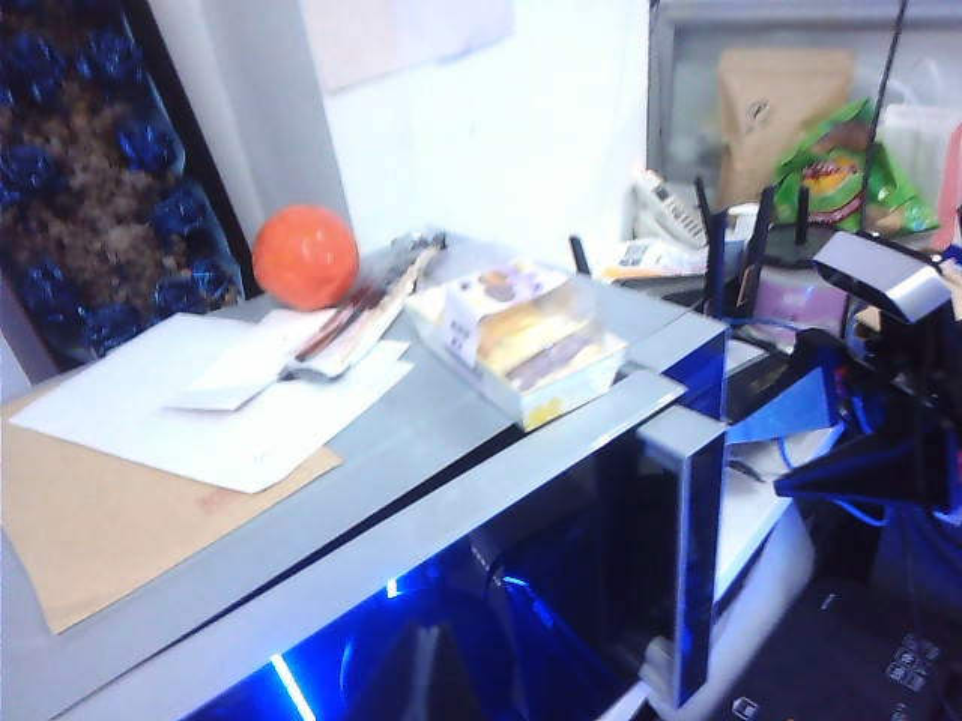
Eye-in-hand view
A person stands opposite the camera, facing it. Is 'reach right from the vertical handle strip at (683, 558)' the right advice for getting the orange ball at (307, 256)?
Answer:
Yes
Would a gripper moving from the vertical handle strip at (683, 558) to the orange ball at (307, 256) need to go leftward in the frame?
Answer:
Yes
